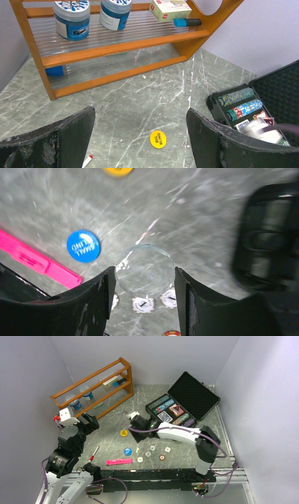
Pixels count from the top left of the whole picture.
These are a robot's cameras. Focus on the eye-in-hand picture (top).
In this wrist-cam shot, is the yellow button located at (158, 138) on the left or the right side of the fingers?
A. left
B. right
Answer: B
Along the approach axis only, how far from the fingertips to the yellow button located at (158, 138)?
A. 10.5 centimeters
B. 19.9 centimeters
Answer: A
